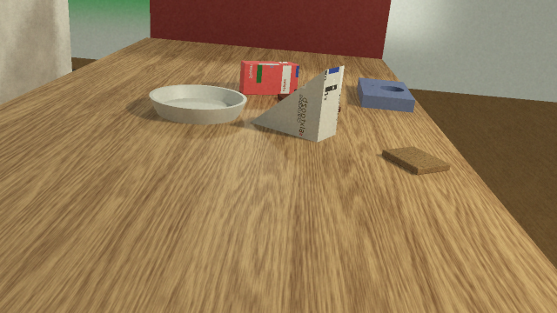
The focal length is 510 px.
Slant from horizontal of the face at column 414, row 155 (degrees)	0 deg
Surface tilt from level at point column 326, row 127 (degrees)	90 deg
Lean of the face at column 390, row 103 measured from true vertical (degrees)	0 deg
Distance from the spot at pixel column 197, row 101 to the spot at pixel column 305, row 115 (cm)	17.9 cm
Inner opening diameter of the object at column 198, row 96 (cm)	11.6 cm
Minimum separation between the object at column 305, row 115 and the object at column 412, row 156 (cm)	7.4 cm
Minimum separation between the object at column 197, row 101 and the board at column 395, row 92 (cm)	18.8 cm
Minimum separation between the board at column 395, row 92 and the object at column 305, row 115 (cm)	15.0 cm
